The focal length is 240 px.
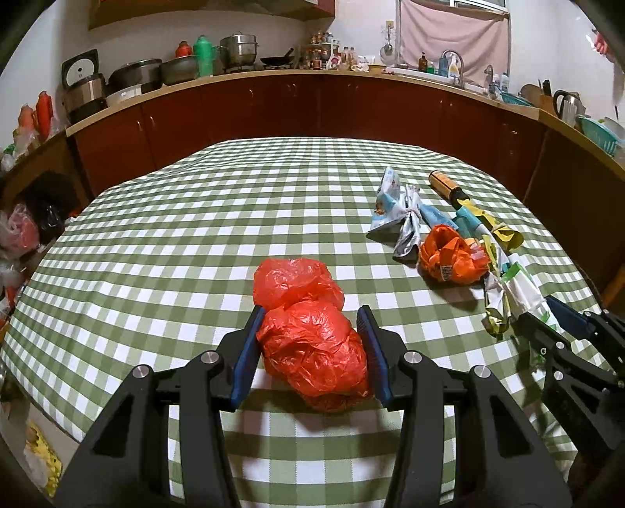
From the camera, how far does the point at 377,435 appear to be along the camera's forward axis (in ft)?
0.320

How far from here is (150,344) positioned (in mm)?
136

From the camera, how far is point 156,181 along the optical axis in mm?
344

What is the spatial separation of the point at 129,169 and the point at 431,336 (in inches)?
48.60

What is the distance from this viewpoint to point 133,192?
320 mm

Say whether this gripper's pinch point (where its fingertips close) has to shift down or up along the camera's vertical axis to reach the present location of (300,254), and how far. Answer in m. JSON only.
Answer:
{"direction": "up", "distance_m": 0.034}

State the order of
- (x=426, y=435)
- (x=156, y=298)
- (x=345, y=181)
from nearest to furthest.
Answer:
(x=426, y=435)
(x=156, y=298)
(x=345, y=181)

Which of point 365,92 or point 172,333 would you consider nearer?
point 172,333

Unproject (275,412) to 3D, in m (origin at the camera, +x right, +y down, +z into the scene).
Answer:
(-0.020, 0.086, 0.110)

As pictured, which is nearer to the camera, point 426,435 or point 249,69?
point 426,435

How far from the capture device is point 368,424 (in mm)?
103

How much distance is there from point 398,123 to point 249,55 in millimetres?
1196

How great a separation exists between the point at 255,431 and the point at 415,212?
22.6 cm

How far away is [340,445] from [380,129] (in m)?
1.929

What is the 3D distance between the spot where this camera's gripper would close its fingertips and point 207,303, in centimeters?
8.7

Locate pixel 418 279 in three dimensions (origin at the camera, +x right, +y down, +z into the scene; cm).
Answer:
(8.4, 2.1, 18.0)

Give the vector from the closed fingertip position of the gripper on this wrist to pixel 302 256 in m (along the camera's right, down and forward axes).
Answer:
(-0.009, -0.033, 0.072)

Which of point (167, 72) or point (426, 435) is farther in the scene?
point (167, 72)

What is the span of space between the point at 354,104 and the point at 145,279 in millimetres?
1912

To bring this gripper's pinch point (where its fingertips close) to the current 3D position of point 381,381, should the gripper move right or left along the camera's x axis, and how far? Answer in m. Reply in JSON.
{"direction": "right", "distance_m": 0.023}

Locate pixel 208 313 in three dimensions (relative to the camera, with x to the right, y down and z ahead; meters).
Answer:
(-0.076, 0.044, 0.159)

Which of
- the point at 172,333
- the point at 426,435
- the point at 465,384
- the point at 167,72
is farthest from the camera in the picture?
the point at 167,72

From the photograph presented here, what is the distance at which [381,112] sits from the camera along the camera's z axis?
1.541m

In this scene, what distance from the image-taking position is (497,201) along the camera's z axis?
10.87 inches

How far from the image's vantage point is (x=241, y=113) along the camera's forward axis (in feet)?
4.008

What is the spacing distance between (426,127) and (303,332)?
1815 mm

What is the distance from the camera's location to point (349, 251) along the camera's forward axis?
0.207m
